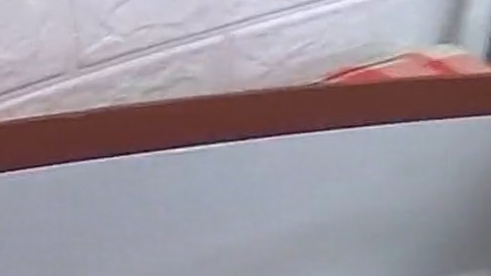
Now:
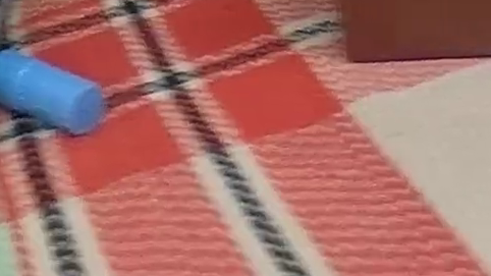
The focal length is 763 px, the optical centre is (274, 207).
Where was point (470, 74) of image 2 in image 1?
out of view
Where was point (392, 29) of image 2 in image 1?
out of view
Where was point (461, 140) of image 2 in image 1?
out of view
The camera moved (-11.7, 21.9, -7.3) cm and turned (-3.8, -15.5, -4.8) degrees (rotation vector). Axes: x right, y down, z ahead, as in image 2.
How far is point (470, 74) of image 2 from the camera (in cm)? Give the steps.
Match in image 1: out of view, so can't triangulate
Depth ≈ 23.4 cm
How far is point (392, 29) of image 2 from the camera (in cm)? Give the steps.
Match in image 1: out of view, so can't triangulate
Depth ≈ 23.0 cm
